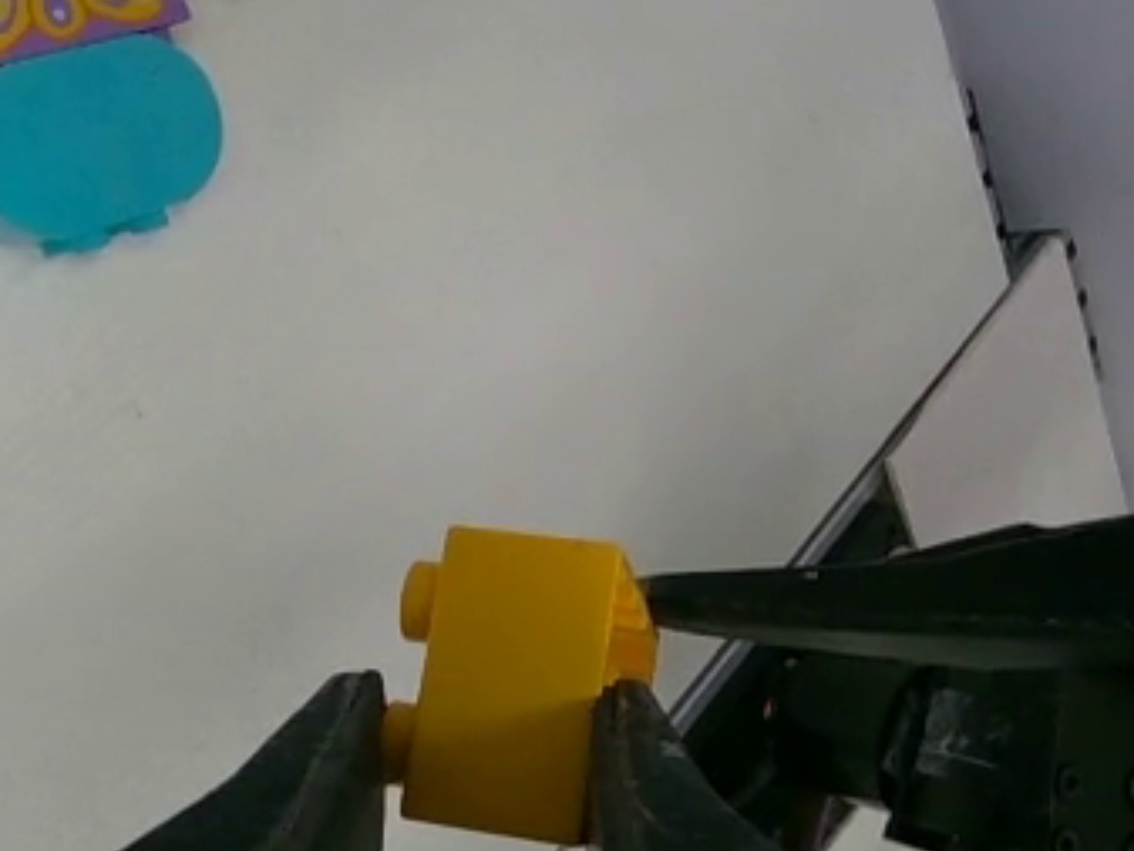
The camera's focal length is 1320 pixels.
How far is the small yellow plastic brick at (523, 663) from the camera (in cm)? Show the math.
Actual span ≈ 3.2 cm
Edge pixels: (504, 833), (539, 536)
Span in the image = √((539 - 504)² + (833 - 536)²) = 299 px
Distance = focal length · actual span / span in the image = 1320 · 3.2 / 299 = 14.1 cm
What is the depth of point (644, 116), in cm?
45.0
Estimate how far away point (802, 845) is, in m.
0.550
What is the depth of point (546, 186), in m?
0.423
